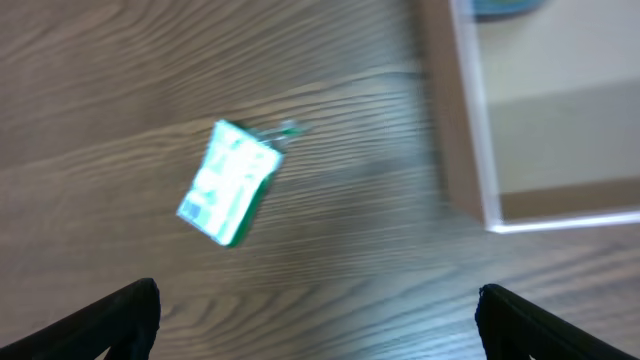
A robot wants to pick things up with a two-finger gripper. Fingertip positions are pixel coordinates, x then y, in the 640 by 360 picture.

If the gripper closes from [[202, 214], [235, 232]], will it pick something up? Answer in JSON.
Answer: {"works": false, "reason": "too_narrow"}

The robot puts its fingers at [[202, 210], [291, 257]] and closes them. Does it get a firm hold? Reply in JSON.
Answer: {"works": false, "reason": "finger_hits_object"}

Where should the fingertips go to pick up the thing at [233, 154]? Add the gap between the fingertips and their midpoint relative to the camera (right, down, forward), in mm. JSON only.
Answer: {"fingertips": [[189, 176], [274, 220]], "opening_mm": 85, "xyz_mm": [-77, 14, 275]}

